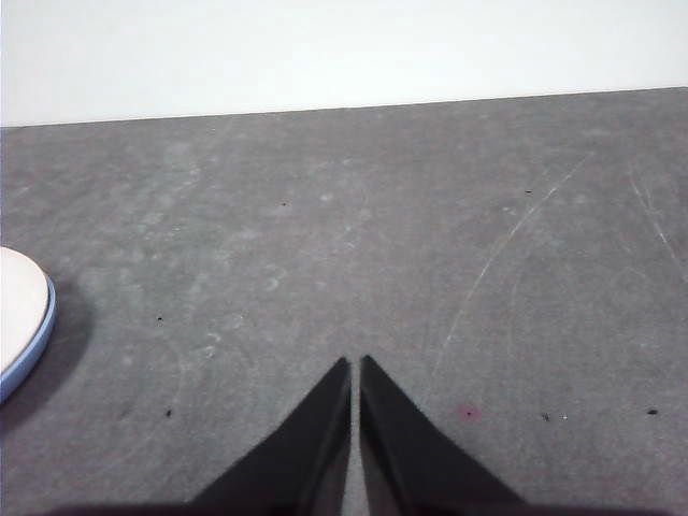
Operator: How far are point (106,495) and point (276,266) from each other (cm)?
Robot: 18.9 cm.
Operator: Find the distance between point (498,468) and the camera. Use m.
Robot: 0.224 m.
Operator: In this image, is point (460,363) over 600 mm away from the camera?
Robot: No.
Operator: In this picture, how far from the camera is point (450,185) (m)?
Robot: 0.468 m.
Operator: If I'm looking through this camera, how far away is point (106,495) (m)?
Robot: 0.224 m.
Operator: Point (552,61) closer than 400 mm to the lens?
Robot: No.
